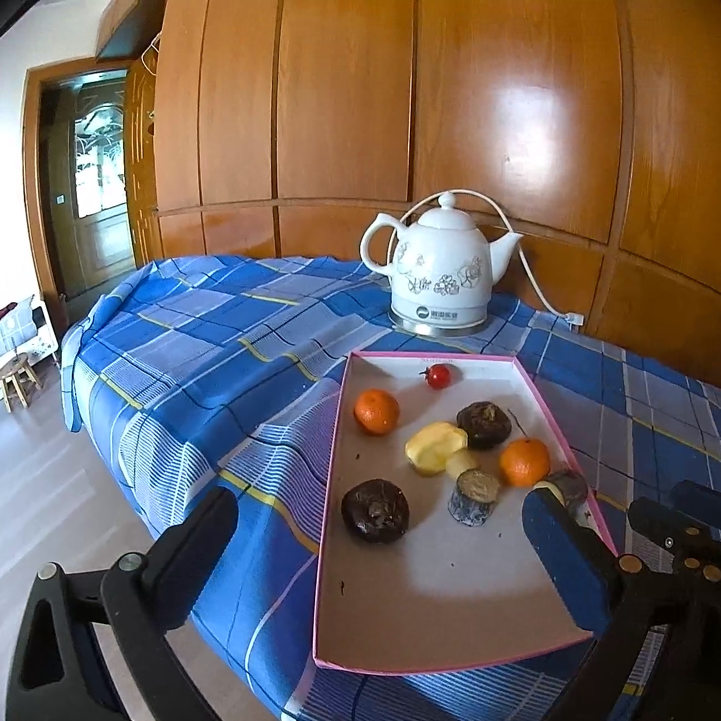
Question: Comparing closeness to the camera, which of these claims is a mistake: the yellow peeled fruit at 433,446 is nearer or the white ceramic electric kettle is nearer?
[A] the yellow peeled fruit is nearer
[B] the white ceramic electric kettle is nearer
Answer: B

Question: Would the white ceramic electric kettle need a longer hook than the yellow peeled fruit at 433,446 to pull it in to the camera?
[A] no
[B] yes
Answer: B

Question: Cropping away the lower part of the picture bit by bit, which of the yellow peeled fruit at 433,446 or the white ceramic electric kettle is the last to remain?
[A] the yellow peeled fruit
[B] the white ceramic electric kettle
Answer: B

